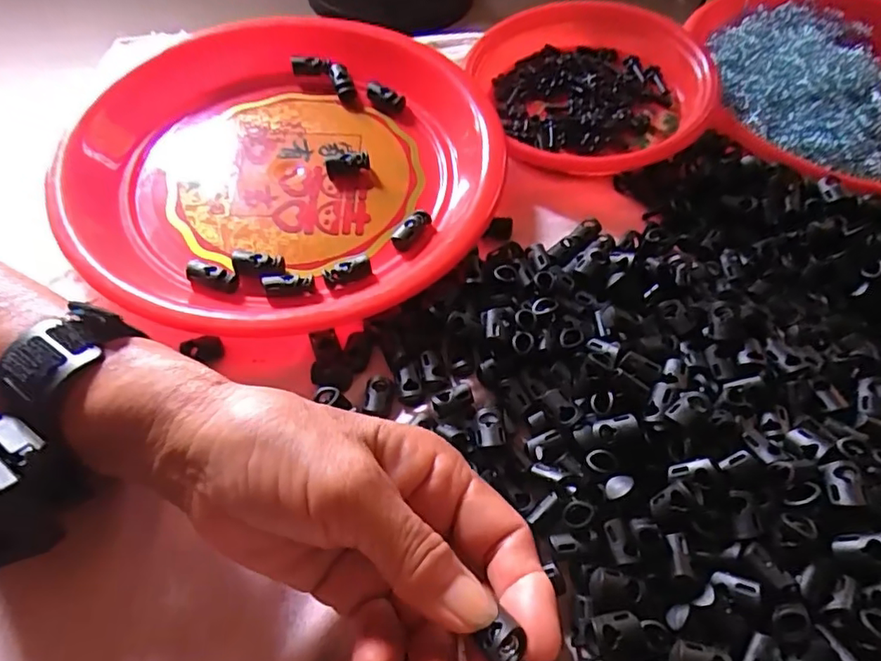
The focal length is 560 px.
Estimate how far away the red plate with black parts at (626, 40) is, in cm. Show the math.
Edge pixels: (468, 75), (717, 75)
Actual size: about 17.0 cm
Size in pixels = 717 - 468 = 249 px
Depth = focal length * actual size / size in pixels = 560 * 17.0 / 249 = 38.2 cm
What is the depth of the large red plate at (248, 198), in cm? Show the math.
Edge pixels: (46, 178), (504, 178)
Actual size: about 27.1 cm
Size in pixels = 504 - 46 = 458 px
Depth = focal length * actual size / size in pixels = 560 * 27.1 / 458 = 33.1 cm
